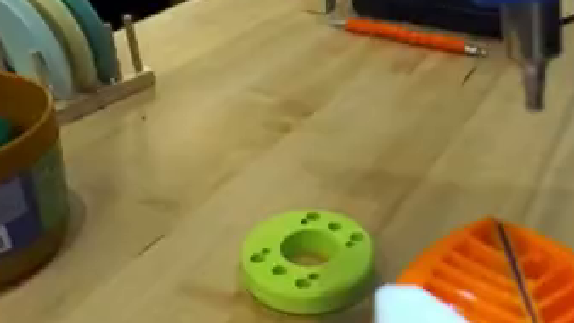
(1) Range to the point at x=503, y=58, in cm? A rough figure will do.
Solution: 72cm
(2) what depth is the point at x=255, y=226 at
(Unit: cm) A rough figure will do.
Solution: 46cm
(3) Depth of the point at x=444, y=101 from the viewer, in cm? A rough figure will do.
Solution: 63cm
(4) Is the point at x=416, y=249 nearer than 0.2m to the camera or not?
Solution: no
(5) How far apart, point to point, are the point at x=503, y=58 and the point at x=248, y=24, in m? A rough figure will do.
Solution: 0.33m
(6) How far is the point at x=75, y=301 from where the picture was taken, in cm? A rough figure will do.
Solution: 41cm
